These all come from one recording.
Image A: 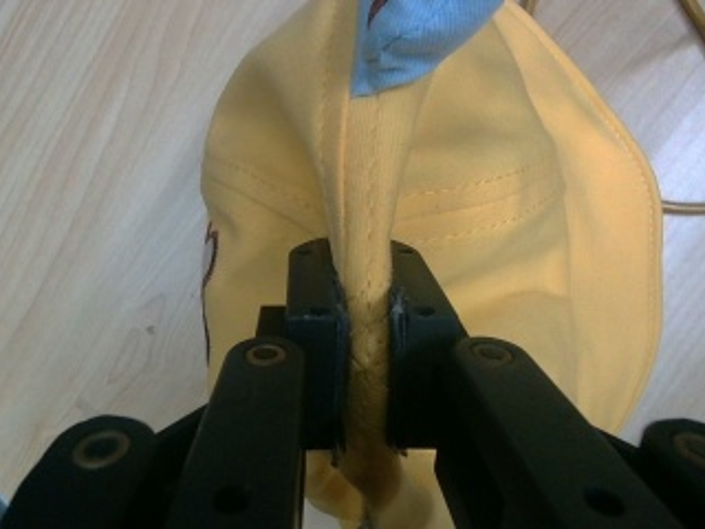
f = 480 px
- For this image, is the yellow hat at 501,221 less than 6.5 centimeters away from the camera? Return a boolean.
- False
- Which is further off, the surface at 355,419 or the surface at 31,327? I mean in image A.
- The surface at 31,327
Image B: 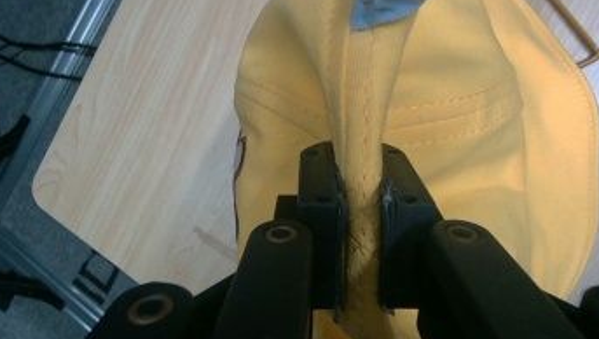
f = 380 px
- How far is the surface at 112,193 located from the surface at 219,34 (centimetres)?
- 19.4 centimeters
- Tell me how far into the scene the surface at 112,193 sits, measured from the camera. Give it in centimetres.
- 39.5 centimeters
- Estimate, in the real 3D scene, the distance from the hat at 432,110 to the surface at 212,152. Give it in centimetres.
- 25.9 centimeters
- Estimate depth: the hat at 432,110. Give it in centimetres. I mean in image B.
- 14.5 centimeters
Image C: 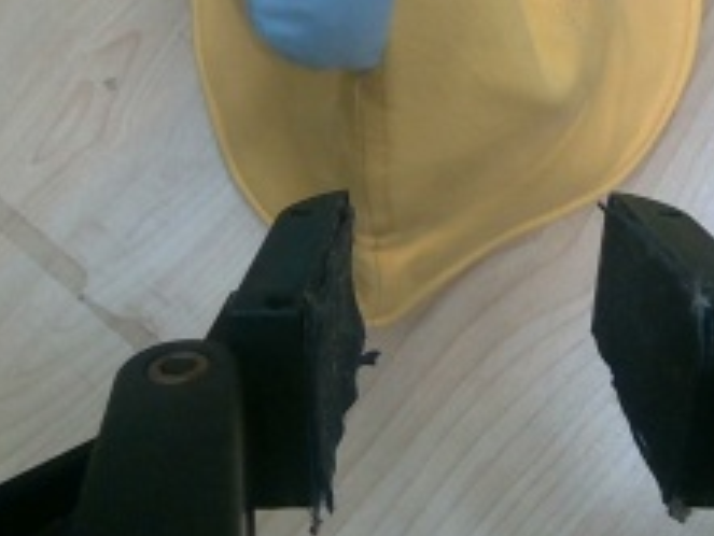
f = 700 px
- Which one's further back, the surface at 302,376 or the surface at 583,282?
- The surface at 583,282
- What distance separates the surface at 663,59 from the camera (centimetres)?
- 21.8 centimeters
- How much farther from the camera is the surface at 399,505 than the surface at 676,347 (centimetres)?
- 16.9 centimeters
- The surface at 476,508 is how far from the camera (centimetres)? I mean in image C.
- 24.1 centimeters
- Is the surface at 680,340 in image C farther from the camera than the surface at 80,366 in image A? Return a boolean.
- False
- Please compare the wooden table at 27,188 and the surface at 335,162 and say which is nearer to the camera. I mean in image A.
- The surface at 335,162
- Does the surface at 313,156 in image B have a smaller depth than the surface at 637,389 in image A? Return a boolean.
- True
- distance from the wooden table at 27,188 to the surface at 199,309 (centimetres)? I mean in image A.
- 12.3 centimeters
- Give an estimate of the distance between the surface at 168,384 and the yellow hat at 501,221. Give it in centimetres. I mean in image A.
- 19.7 centimeters
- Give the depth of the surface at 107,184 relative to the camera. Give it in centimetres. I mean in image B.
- 39.7 centimeters
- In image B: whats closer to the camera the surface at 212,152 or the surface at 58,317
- The surface at 212,152
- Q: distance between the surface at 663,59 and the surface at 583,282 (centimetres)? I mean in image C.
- 7.8 centimeters
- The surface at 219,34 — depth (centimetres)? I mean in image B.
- 36.3 centimeters
